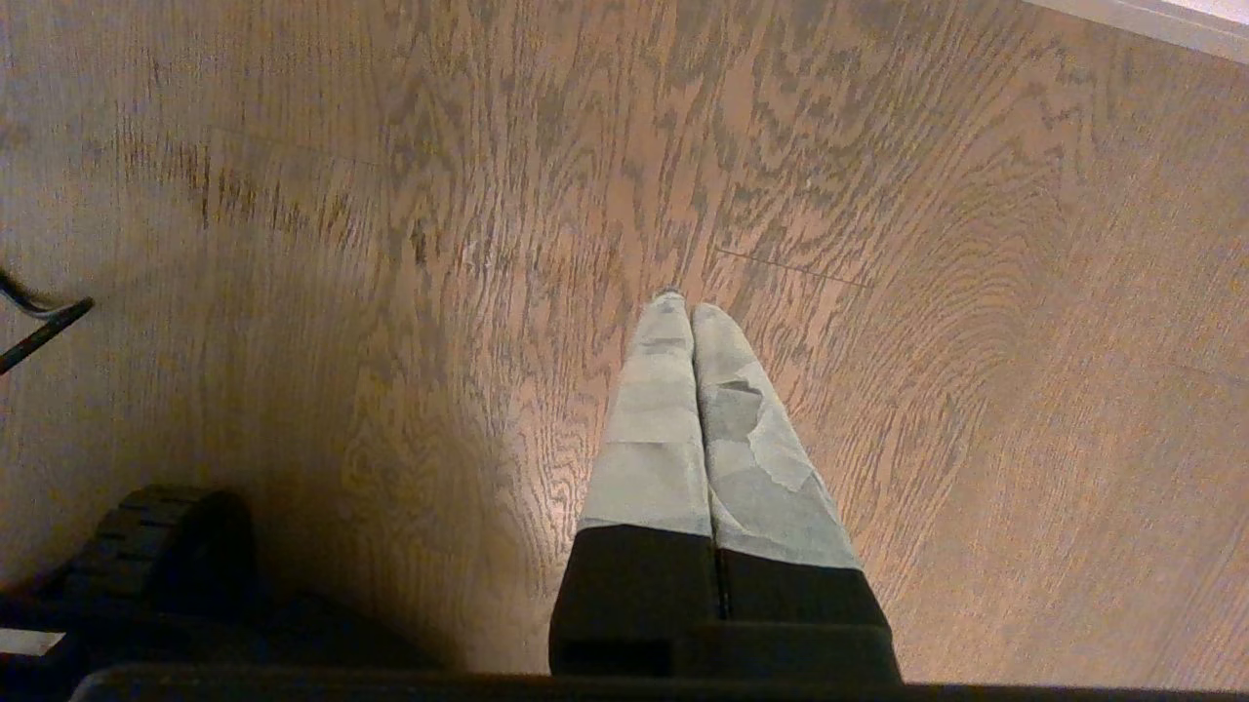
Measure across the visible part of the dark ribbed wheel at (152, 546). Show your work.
Real size ≈ 12.1 cm
Endpoints: (91, 539), (254, 558)
Size in the image = √((254 − 91)² + (558 − 539)²) = 164 px
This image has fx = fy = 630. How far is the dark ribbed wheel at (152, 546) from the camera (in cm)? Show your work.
Depth = focal length × real size / size in the image = 630 × 12.1 / 164 = 46.5 cm
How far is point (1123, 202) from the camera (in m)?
0.461
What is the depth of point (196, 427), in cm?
51.1
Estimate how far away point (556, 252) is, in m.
0.467
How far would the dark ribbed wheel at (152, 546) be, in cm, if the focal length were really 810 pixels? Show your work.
Depth = focal length × real size / size in the image = 810 × 12.1 / 164 = 59.8 cm
